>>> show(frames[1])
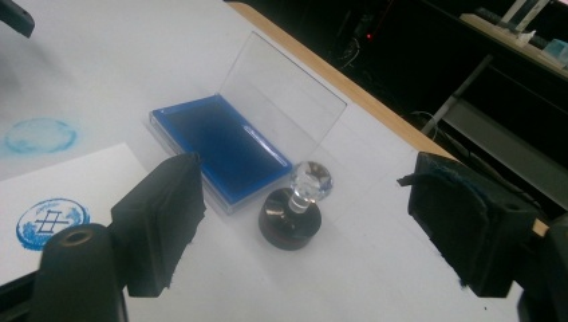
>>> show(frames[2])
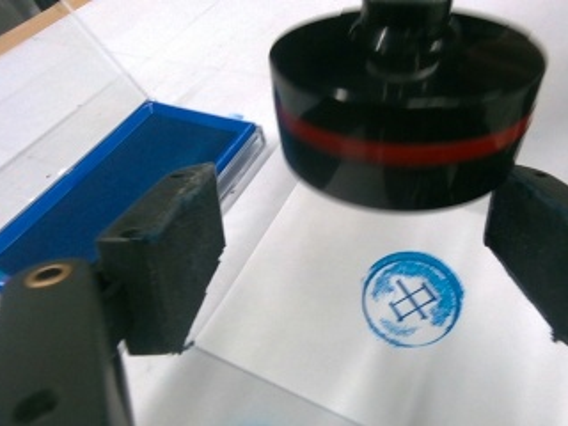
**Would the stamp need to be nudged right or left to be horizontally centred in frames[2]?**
left

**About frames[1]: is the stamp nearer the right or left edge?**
left

